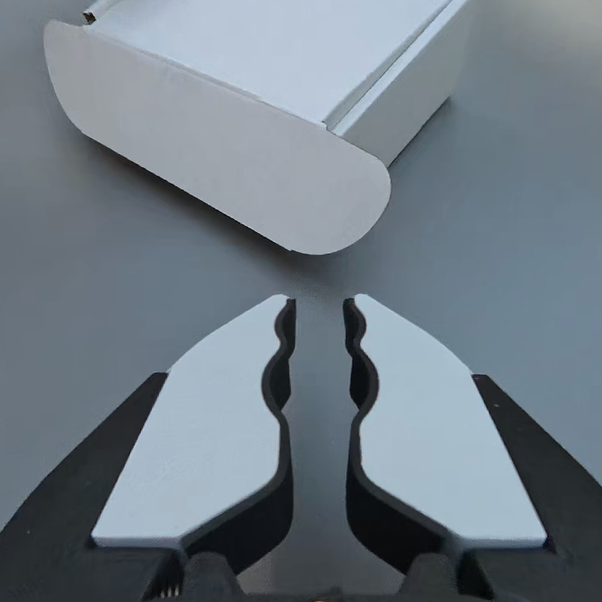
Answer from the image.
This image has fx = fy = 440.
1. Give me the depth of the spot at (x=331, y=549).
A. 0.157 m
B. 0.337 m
A
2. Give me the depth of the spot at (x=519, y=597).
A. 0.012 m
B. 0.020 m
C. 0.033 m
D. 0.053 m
D
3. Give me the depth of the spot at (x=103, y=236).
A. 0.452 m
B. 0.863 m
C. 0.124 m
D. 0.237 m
D
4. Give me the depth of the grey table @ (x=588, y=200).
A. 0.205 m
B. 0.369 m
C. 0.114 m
A
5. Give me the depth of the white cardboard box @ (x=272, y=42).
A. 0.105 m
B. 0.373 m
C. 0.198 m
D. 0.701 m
C
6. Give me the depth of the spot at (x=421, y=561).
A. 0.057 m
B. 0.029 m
A
